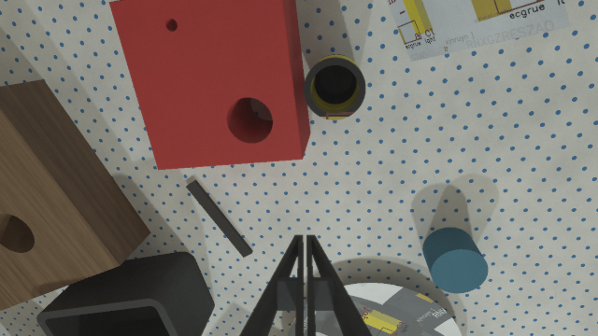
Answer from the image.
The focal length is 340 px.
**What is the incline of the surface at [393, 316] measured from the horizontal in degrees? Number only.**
0

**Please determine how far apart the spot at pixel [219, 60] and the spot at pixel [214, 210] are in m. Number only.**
0.15

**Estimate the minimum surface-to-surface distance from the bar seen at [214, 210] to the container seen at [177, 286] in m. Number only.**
0.05

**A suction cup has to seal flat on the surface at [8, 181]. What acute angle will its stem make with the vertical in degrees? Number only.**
0

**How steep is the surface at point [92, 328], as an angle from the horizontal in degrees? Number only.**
90

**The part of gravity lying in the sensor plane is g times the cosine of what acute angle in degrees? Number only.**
67

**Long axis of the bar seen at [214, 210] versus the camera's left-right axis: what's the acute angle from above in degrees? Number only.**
56

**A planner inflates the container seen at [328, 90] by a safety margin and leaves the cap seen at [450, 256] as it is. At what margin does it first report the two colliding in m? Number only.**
0.14

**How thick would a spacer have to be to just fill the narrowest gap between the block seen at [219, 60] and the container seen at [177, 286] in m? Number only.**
0.11

